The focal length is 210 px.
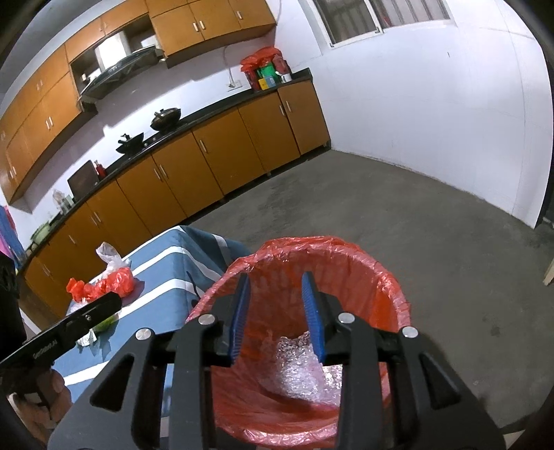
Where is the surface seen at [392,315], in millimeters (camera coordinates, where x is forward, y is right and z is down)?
(195, 127, 100)

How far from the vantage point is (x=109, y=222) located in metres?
1.463

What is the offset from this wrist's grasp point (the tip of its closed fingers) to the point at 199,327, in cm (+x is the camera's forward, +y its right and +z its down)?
(-5.9, -3.0, 0.2)

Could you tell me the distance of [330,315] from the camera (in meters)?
0.081

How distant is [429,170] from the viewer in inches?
43.25

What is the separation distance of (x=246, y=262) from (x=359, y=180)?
1.286m

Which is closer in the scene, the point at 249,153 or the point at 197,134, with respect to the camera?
the point at 197,134

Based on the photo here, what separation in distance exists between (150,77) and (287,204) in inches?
76.19

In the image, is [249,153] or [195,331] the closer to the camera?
[195,331]

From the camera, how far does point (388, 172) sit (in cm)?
134.6

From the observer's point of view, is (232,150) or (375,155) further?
(232,150)

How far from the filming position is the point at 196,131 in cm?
149.9

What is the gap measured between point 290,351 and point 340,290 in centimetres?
15.1

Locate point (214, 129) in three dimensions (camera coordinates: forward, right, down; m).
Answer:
(1.549, -0.501, -0.767)

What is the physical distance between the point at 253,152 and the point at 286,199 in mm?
561

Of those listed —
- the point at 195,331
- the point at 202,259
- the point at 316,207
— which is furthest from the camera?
the point at 316,207

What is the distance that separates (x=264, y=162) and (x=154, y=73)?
1.553 m

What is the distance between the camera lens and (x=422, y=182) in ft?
3.650

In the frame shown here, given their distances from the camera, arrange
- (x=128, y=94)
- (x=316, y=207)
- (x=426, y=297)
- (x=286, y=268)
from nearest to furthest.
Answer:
(x=286, y=268) → (x=426, y=297) → (x=316, y=207) → (x=128, y=94)

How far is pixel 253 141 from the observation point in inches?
67.62

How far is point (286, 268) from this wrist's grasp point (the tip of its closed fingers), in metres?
0.205

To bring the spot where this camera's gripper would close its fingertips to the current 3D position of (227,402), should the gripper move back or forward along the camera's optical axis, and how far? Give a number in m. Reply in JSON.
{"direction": "forward", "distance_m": 0.057}

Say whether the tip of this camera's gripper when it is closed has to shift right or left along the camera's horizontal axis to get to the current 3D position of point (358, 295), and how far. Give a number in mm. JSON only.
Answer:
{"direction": "right", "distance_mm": 119}

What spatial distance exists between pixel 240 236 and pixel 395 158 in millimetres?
1239

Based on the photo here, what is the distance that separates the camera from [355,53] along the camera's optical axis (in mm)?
1048

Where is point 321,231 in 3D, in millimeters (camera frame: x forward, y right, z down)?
(1125, 239, 35)

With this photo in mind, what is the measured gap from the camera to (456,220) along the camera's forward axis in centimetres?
78.1
